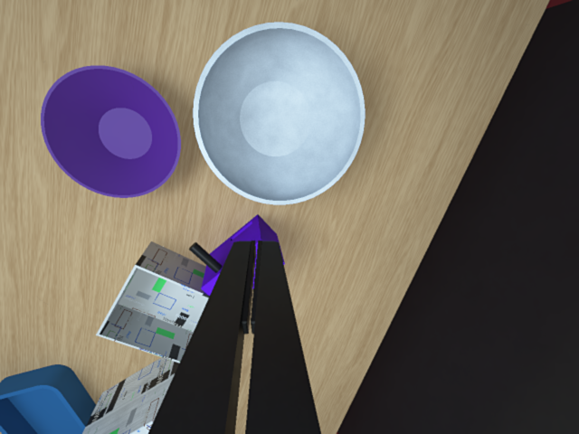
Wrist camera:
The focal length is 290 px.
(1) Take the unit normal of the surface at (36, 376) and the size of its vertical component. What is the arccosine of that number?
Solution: 90°
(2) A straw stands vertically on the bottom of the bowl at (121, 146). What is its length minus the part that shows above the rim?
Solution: 2.6 cm
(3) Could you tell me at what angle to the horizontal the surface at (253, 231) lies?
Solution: 90°
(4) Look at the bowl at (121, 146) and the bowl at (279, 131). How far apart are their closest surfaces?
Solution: 2.1 cm
